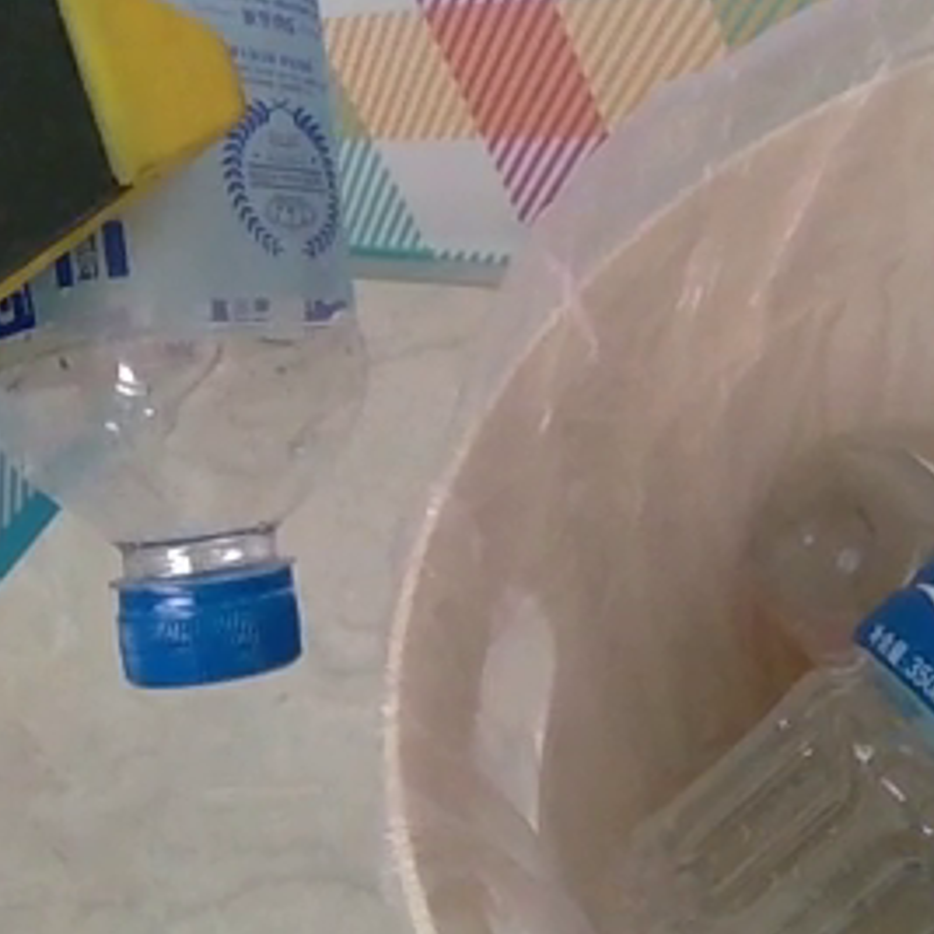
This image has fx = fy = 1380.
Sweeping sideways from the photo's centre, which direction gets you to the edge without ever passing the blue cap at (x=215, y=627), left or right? Right.
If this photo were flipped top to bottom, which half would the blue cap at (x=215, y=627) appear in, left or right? Left.
